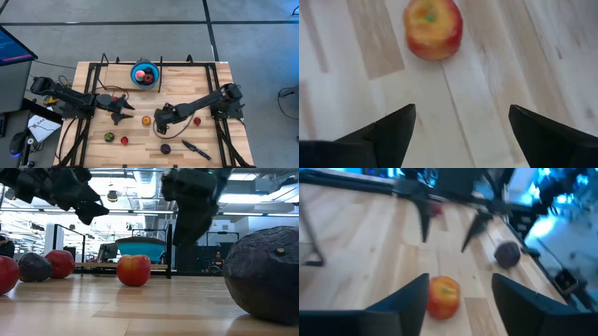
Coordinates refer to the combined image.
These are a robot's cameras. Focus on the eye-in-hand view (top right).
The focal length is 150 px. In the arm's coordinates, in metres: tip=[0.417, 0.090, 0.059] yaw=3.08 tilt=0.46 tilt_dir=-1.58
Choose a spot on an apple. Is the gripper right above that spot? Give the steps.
Apple: at (433, 28)
Where the gripper would land: (460, 106)
Gap right in the picture ≈ -0.024 m
Gap up in the picture ≈ 0.067 m
Picture right, in the arm's axes = (cos(yaw), sin(yaw)) = (cos(3.08), sin(3.08)) = (-0.998, 0.062)
Picture up, in the arm's axes = (-sin(yaw), cos(yaw)) = (-0.062, -0.998)
Move = gap right × picture right + gap up × picture up = -0.024 × (-0.998, 0.062) + 0.067 × (-0.062, -0.998) = (0.020, -0.068) m
Goal = tip + move = (0.417, 0.090) + (0.020, -0.068) = (0.437, 0.022) m
Distance to move = √(0.020² + (-0.068)²) = 0.071 m
Lined up (within 0.02 m)? 0.071 ≥ 0.02, so no
